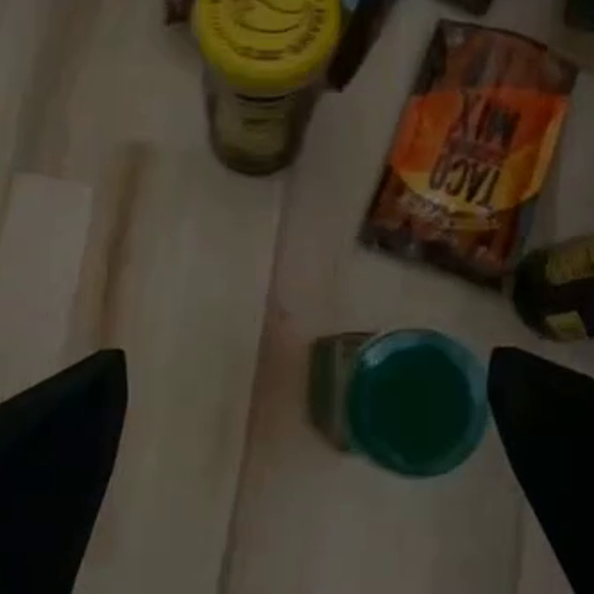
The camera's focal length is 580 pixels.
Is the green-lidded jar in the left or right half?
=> right
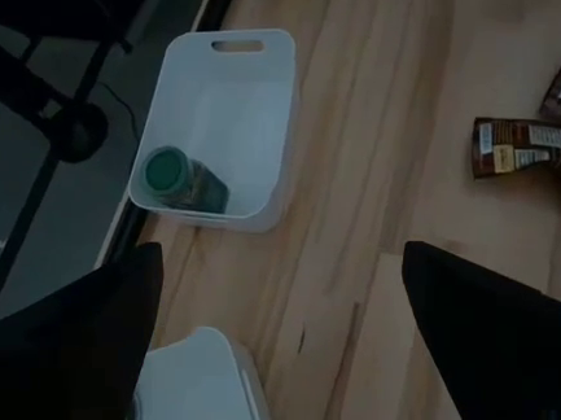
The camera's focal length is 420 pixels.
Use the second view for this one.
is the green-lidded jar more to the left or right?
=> left
